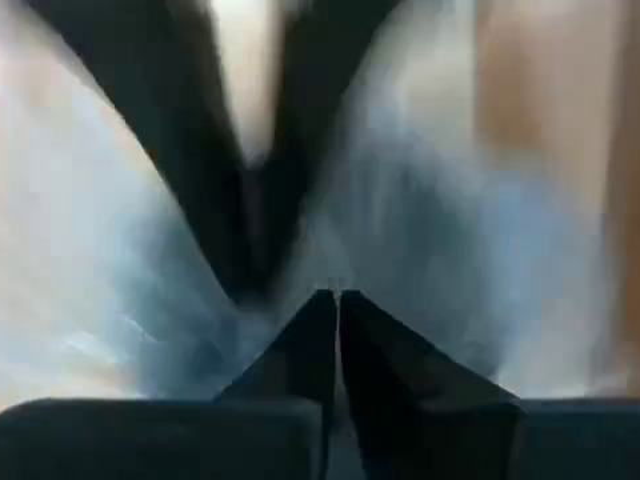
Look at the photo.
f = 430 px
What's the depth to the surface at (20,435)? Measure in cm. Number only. 3.4
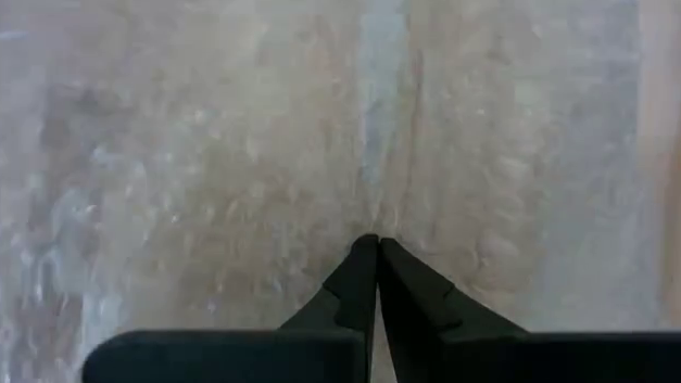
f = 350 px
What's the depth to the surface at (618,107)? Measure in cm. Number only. 12.7
